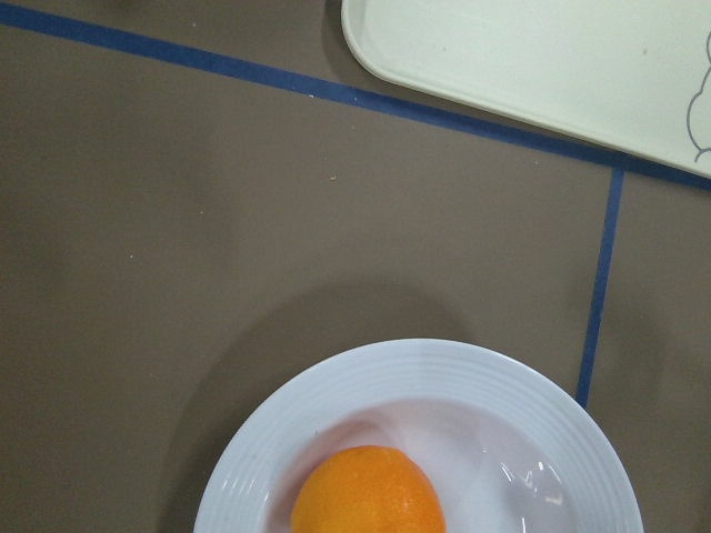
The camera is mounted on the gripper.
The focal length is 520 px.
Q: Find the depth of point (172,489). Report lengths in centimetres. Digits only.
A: 27.6
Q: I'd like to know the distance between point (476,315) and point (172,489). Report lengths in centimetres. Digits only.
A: 20.0
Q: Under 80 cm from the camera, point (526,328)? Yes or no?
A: yes
